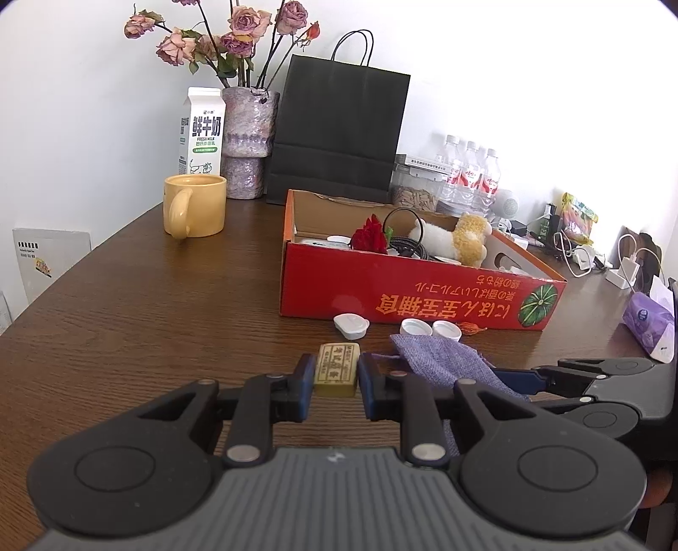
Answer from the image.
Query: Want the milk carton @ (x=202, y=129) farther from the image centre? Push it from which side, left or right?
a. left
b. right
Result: b. right
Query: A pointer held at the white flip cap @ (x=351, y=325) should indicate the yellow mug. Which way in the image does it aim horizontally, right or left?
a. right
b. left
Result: b. left
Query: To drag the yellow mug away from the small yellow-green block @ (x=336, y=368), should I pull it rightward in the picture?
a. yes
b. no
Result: b. no
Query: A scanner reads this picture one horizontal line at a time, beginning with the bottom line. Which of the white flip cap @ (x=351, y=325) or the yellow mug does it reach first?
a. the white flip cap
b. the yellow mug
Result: a. the white flip cap
